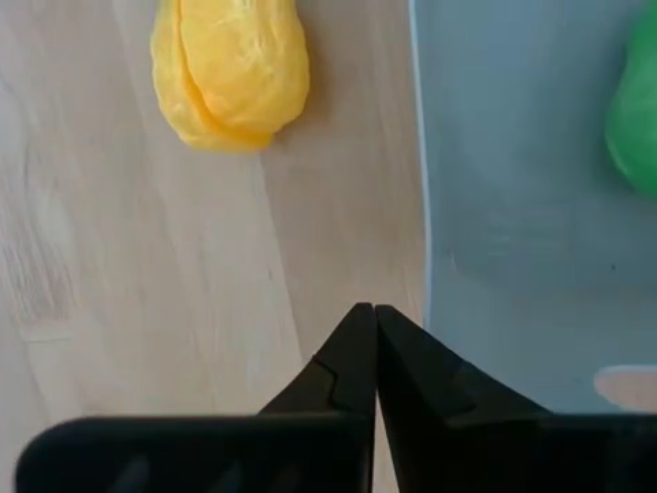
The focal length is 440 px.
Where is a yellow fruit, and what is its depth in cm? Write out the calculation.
Position in the image: (229, 45)
Endpoints: (153, 75), (308, 75)
Apparent size = 308 - 153 = 155 px
Actual size ≈ 4.6 cm
Distance = focal length · actual size / apparent size = 440 · 4.6 / 155 = 13.1 cm
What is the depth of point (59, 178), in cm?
19.0
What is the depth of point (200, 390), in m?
0.201
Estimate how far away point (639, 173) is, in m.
0.117
